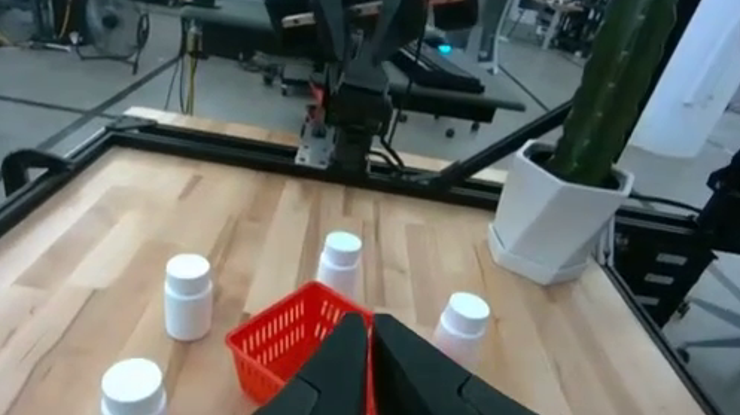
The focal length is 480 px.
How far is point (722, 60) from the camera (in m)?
3.305
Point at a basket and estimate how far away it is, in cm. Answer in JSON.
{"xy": [273, 342], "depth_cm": 40.9}
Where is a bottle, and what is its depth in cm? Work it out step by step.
Pixel: (188, 287)
Edges: (188, 255), (188, 341)
Apparent size = 341 - 255 = 86 px
Real size ≈ 7.8 cm
Depth = focal length * real size / apparent size = 480 * 7.8 / 86 = 43.5 cm
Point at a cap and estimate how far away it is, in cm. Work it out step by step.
Pixel: (465, 314)
Edges: (445, 308), (486, 322)
Apparent size = sqrt((486 - 445)^2 + (322 - 308)^2) = 43 px
Real size ≈ 3.6 cm
Depth = focal length * real size / apparent size = 480 * 3.6 / 43 = 40.2 cm
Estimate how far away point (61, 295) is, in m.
0.453
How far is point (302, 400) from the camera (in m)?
0.066
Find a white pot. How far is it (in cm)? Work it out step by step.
Pixel: (554, 213)
Edges: (501, 199), (599, 233)
Apparent size = sqrt((599 - 501)^2 + (233 - 199)^2) = 104 px
Real size ≈ 11.7 cm
Depth = focal length * real size / apparent size = 480 * 11.7 / 104 = 54.0 cm
